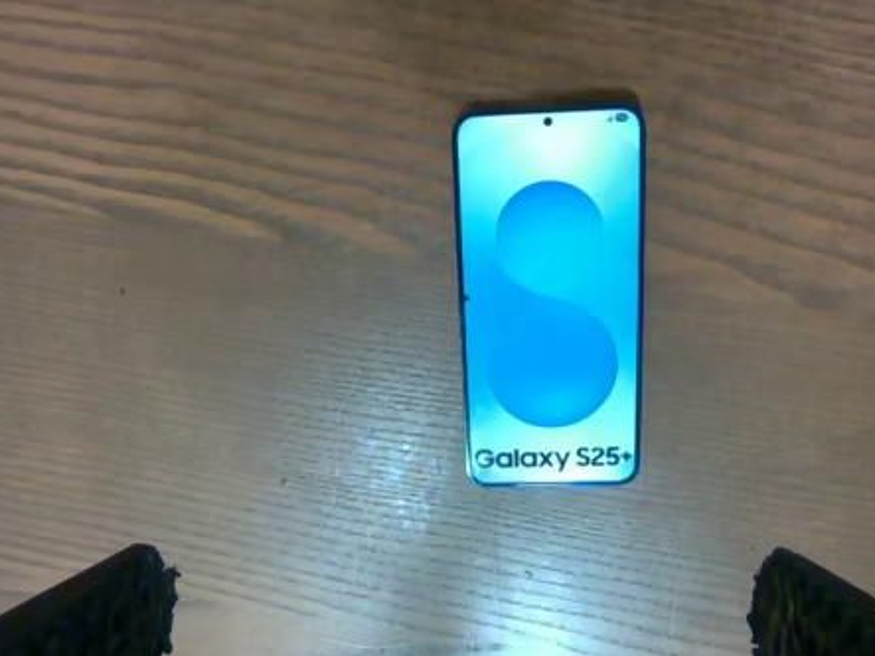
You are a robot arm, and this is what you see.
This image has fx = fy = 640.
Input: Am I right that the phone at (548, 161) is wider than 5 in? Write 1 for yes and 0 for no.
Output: 0
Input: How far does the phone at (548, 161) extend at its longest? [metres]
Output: 0.157 m.
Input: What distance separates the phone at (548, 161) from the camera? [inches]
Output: 10.0 in.
